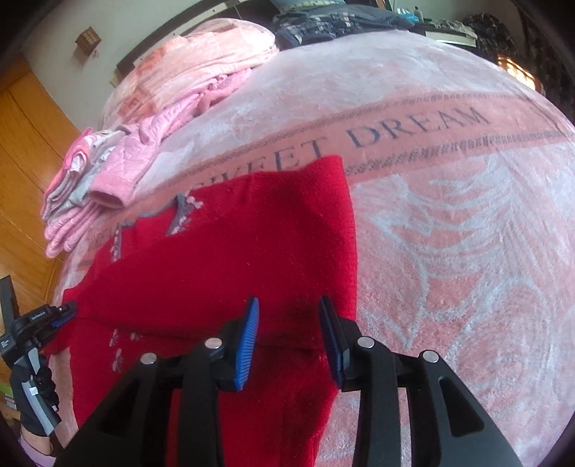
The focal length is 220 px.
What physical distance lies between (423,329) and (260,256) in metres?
0.123

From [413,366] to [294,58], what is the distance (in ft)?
2.650

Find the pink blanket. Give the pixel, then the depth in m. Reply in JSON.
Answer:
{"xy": [449, 251], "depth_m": 0.123}

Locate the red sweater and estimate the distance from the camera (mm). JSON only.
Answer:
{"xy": [230, 251], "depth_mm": 173}

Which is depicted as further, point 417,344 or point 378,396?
point 417,344

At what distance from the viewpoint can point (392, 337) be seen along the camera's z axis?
0.114 m

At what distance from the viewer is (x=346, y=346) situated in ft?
0.251

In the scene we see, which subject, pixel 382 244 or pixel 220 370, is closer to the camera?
pixel 220 370

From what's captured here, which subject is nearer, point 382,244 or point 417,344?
point 417,344

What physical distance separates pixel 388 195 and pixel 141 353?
0.892 feet

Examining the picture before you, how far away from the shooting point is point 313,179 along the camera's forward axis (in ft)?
0.536

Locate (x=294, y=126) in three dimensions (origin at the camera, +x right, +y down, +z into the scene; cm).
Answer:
(1.0, -16.1, 26.9)

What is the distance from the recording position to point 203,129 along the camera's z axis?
0.401 metres

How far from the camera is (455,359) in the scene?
0.089 metres

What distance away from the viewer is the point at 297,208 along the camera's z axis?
165mm

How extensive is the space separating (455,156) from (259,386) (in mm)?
255

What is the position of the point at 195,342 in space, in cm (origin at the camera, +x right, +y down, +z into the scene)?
(-7.2, 7.6, 15.1)

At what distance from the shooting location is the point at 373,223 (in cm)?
15.5

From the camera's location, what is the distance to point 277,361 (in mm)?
126
